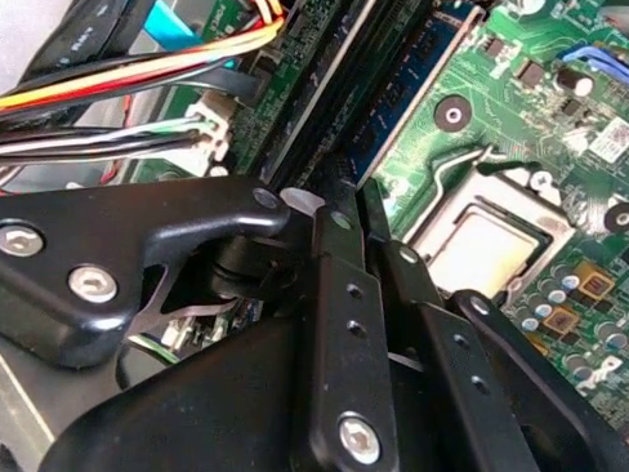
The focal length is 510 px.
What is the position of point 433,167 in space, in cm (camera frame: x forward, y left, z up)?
(17.2, -4.0, 2.3)

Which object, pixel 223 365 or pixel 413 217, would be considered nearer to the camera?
pixel 223 365

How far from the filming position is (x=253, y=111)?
16.1 cm

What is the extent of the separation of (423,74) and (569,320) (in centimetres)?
11.9

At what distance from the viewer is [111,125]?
0.566 ft

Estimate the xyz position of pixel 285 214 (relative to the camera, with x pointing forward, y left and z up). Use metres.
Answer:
(0.116, 0.007, 0.005)

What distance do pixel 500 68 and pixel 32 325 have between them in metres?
0.145

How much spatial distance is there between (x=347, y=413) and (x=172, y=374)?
24 mm

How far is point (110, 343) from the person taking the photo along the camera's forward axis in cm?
7.0

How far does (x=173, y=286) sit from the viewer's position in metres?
0.105

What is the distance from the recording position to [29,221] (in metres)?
0.074

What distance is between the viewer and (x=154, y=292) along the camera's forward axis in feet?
0.312

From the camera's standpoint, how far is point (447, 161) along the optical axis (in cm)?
16.8

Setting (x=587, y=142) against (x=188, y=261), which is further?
(x=587, y=142)

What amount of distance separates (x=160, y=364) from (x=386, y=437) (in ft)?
0.587

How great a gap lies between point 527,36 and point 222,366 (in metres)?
0.135

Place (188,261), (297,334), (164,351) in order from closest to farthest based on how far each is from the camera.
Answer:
(297,334)
(188,261)
(164,351)

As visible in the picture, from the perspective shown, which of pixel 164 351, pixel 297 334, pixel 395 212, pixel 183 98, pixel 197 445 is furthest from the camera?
pixel 164 351

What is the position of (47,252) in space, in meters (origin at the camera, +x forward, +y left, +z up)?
(0.071, 0.038, -0.002)

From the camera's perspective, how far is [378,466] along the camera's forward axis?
0.063 m

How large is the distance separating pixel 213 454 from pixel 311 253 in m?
0.058

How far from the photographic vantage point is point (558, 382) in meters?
0.104

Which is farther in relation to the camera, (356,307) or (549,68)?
(549,68)
